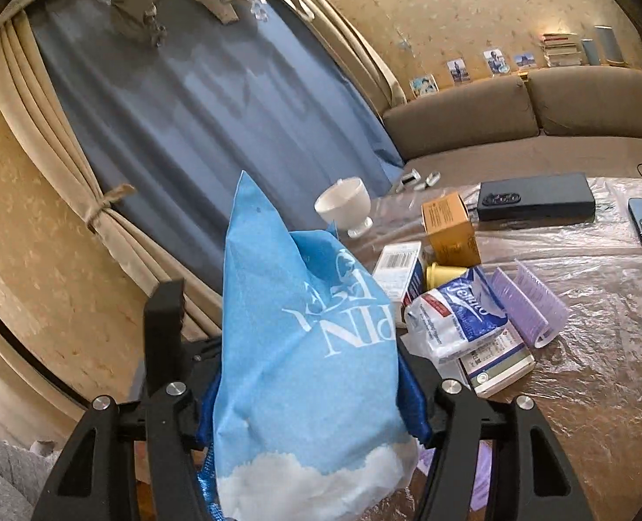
In the actual world, the spot at pixel column 385, row 265 is how far from the spot at pixel column 513, row 157?
=> Roughly 1.227 meters.
How far is the spot at pixel column 513, row 157 from where the picture was taken?
=> Roughly 0.988 meters.
How much more distant from the viewpoint is the spot at pixel column 324, row 248 than the spot at pixel column 377, row 400?
=> Roughly 0.040 meters.
Between the spot at pixel column 161, row 320 and the spot at pixel column 147, row 131, how much farther out is the latter?
=> Roughly 0.557 meters.
How far is the spot at pixel column 377, row 400 from the spot at pixel column 161, row 320?
=> Roughly 0.157 meters.
